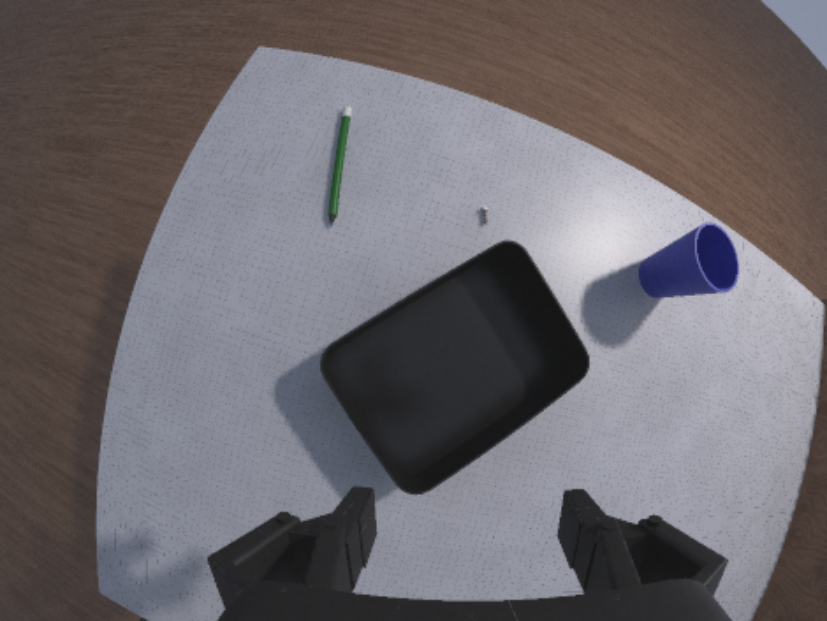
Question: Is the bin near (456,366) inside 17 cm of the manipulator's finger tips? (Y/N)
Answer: N.

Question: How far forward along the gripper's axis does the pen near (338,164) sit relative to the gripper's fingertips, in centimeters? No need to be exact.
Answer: Close to 26 cm.

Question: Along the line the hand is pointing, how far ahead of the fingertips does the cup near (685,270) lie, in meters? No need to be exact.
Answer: The cup near (685,270): 0.24 m.

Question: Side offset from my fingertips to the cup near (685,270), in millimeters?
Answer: Should be 230 mm to the right.

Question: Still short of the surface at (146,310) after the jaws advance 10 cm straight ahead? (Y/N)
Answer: Y.

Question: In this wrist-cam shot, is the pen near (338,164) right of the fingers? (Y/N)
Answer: N.

